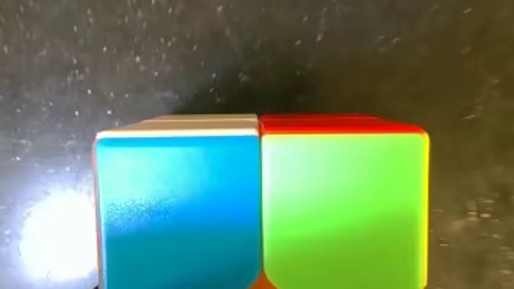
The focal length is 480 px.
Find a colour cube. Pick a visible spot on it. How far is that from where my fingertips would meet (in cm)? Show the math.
Where the fingertips would meet: at (265, 284), depth ≈ 9.9 cm
Colour cube: at (261, 211), depth ≈ 7.1 cm
Forward = object depth − fingertip depth = 7.1 − 9.9 = -2.8 cm
Right of the fingertips ≈ -0.1 cm
Down from the fingertips ≈ -2.0 cm
Total distance = √(forward² + right² + down²) = √((-2.8)² + (-0.1)² + (-2.0)²) = 3.4 cm
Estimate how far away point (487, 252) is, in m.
0.125
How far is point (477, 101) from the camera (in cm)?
12.2
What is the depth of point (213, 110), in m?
0.121
